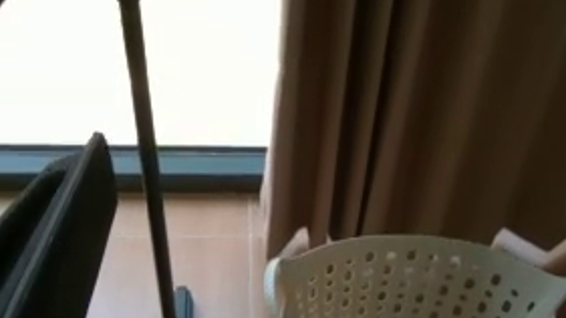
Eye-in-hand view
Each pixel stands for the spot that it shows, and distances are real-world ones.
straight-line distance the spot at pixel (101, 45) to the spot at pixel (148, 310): 565 millimeters.
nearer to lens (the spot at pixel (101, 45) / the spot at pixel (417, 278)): The spot at pixel (417, 278).
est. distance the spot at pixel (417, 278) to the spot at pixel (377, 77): 335 millimeters.
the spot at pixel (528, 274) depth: 966 millimeters.
